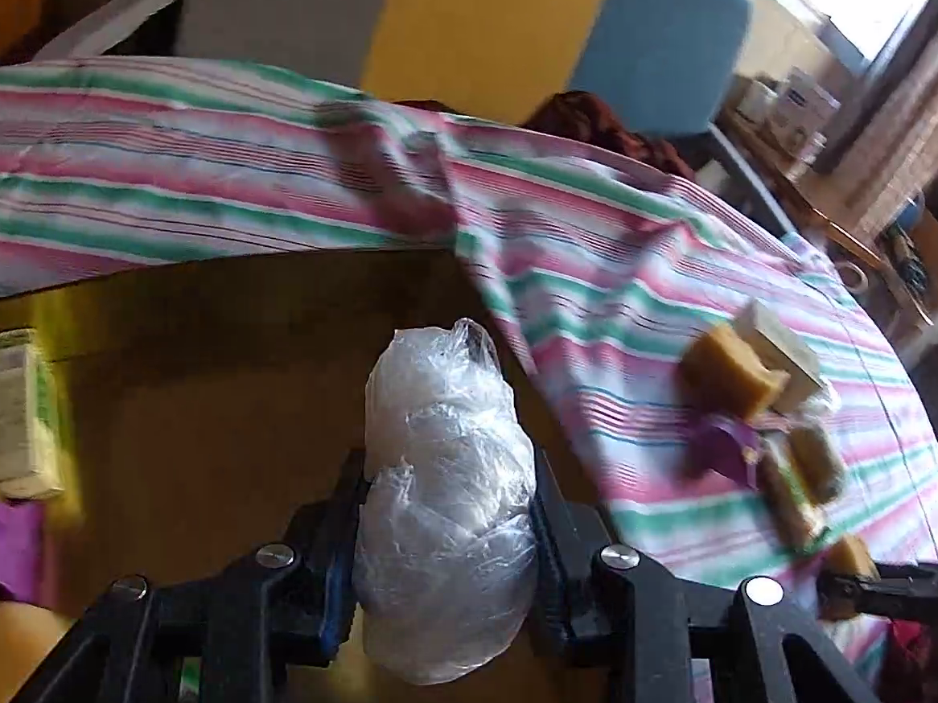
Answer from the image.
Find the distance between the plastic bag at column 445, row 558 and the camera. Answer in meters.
It's roughly 0.084 m from the lens.
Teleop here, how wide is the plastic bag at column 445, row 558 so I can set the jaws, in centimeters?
roughly 3.3 cm
